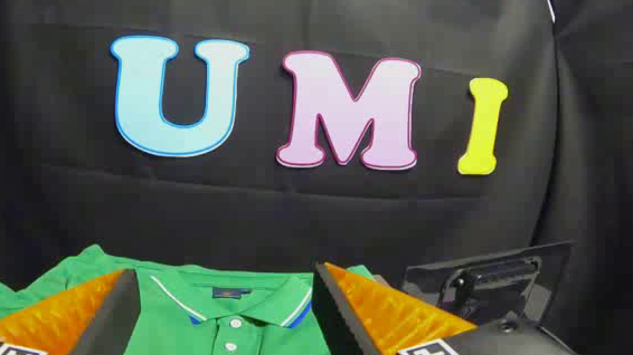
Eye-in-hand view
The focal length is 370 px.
### Figure out whether the handle @ (488, 276) or pixel (378, 98) is nearer the camera.
The handle @ (488, 276).

### How distant is the handle @ (488, 276) from pixel (88, 174)?
863 millimetres.

### What is the depth value of pixel (153, 304)?
291 millimetres.

### Tell me the distance from the camera to pixel (479, 145).
1020 millimetres.

### Roughly how far is pixel (539, 55) from pixel (378, 98) in the actual scene?
700 millimetres.

